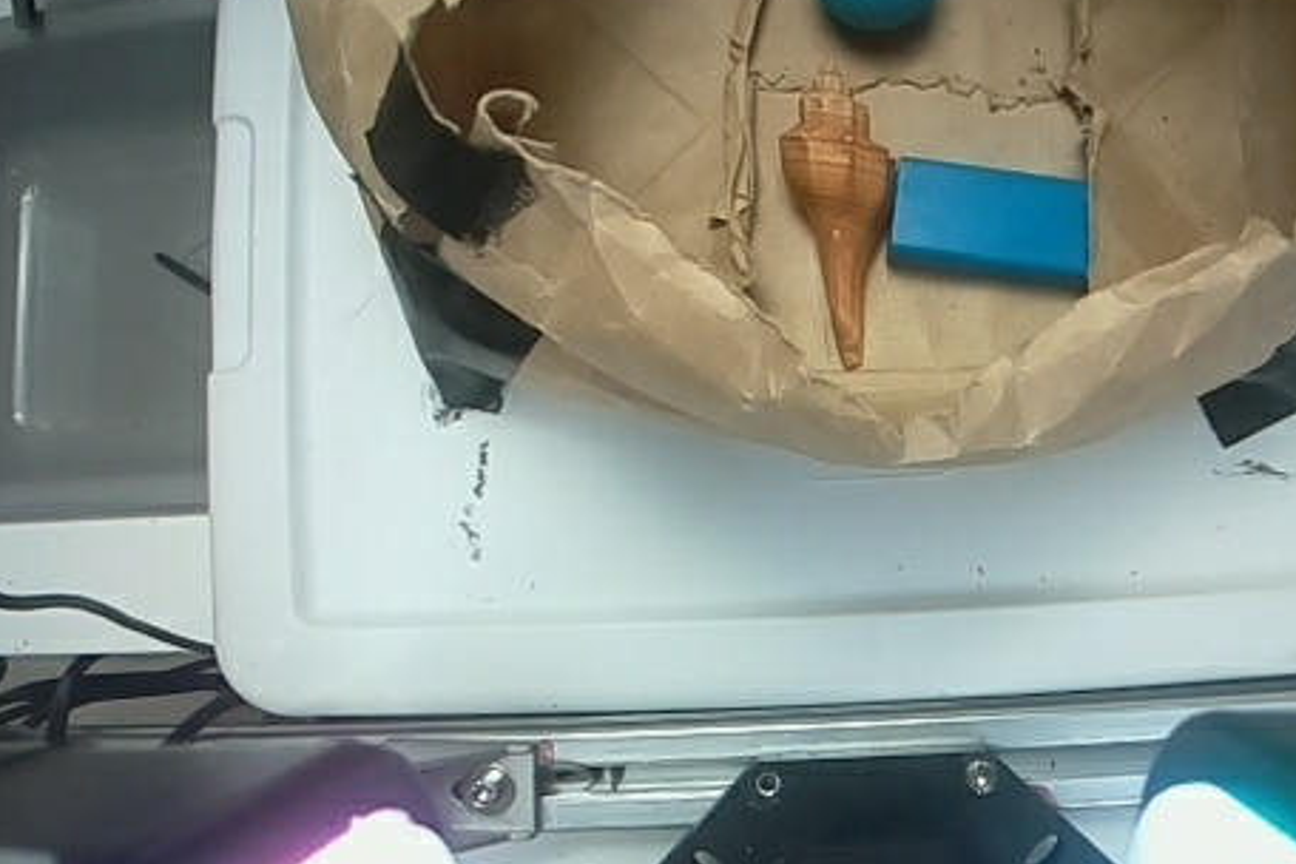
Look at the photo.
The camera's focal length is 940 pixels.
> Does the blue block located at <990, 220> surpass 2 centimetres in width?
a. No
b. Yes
b. Yes
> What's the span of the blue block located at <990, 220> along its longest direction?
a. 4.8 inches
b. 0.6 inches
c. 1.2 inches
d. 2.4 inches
d. 2.4 inches
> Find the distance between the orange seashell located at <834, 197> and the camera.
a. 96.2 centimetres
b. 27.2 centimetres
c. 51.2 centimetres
b. 27.2 centimetres
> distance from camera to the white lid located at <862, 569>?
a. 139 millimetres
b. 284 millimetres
b. 284 millimetres
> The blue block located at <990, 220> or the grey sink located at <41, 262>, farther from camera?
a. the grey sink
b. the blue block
a. the grey sink
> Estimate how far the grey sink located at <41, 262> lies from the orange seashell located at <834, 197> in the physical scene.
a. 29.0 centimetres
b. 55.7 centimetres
a. 29.0 centimetres
